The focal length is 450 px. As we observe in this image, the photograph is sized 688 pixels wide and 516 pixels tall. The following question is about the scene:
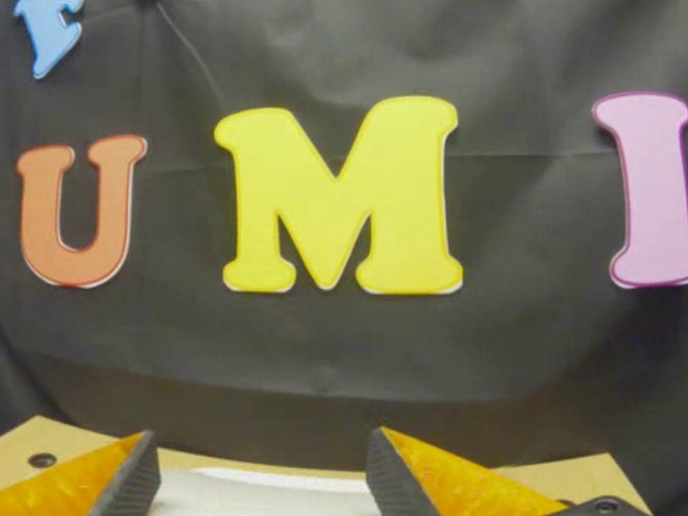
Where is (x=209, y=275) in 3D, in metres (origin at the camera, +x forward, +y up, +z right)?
(0.634, -0.031, -0.199)

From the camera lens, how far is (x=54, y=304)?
0.683 metres

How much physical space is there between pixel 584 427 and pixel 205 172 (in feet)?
2.421

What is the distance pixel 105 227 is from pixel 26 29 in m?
0.588

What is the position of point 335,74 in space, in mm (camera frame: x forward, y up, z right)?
(565, 287, -4)

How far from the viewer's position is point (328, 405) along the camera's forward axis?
630 mm

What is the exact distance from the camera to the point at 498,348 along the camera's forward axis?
0.572 meters

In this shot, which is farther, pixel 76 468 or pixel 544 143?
pixel 544 143

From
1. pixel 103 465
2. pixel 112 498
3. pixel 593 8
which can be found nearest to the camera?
pixel 112 498

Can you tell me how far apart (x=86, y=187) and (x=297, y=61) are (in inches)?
17.03

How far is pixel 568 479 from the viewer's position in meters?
0.564

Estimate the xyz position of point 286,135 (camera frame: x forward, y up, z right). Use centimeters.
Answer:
(58.5, 19.2, -7.5)

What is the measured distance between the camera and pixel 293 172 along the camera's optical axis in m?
0.591

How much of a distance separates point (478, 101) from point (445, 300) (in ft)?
1.002

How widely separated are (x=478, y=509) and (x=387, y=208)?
0.506 meters

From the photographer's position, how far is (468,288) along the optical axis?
0.572m

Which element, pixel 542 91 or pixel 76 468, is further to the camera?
pixel 542 91

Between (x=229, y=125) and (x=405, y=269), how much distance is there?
339 millimetres

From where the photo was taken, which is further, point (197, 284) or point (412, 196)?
point (197, 284)

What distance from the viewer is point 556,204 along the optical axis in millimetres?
531

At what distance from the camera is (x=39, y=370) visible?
712 millimetres

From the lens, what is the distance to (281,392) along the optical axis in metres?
0.638

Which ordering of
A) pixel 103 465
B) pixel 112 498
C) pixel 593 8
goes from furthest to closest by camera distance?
1. pixel 593 8
2. pixel 103 465
3. pixel 112 498
